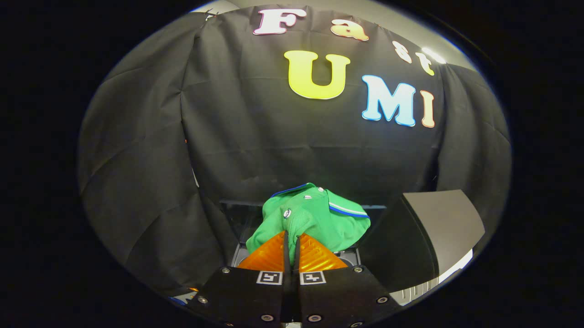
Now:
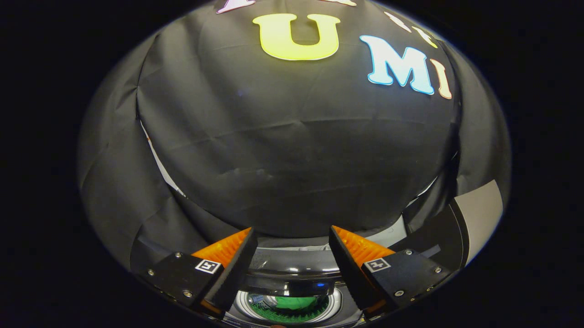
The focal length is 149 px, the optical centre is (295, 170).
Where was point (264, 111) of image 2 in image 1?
[285, 136]
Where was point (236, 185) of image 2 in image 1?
[253, 189]
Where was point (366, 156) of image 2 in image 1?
[355, 174]
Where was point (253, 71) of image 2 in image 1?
[281, 104]
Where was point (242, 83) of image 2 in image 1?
[272, 112]
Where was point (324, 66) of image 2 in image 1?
[331, 104]
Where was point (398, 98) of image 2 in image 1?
[384, 130]
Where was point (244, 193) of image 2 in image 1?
[257, 197]
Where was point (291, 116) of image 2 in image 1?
[303, 142]
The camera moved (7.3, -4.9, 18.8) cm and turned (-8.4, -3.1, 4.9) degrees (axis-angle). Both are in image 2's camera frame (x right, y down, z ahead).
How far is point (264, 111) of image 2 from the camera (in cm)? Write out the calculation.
Same point in image 1: (285, 136)
Lens distortion: too large to triangulate
Depth: about 46.1 cm
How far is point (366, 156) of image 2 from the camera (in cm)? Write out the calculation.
Same point in image 1: (355, 174)
Lens distortion: too large to triangulate
Depth: about 59.9 cm
